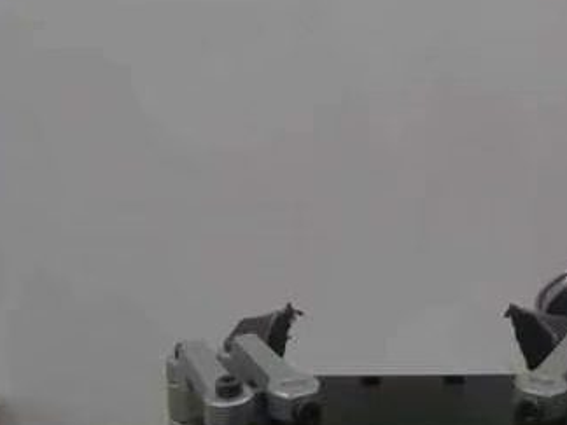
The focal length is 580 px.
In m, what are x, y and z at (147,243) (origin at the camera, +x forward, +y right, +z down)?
(0.744, -0.163, 0.038)

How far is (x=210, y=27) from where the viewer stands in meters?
0.711

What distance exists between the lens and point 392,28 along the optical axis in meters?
0.684

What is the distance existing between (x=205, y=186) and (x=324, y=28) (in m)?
0.241

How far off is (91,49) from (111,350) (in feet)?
1.216

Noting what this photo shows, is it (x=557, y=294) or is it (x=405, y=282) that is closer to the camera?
(x=557, y=294)

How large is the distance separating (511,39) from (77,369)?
2.225 ft

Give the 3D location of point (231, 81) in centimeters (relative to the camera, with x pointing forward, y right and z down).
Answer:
(71.3, -6.1, -16.0)

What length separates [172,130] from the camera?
72.8 cm

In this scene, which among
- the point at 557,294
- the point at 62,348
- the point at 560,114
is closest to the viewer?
the point at 557,294

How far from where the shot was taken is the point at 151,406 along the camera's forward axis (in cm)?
76.0

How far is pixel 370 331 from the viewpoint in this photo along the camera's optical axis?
0.721 metres

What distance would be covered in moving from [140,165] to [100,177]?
2.05 inches

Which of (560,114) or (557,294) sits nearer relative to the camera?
(557,294)

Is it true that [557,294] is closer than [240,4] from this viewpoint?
Yes

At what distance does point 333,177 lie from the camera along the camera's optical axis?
709 millimetres

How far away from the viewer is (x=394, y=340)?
0.719 meters

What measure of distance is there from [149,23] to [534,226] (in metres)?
0.538

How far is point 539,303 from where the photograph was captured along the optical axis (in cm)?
46.2

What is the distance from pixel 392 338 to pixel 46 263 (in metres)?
0.440

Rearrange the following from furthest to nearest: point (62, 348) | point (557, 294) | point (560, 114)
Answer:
point (62, 348) > point (560, 114) > point (557, 294)

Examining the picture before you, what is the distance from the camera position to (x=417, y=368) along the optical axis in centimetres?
71.7

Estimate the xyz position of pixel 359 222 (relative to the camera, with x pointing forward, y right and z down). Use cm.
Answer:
(71.1, 9.6, 1.3)
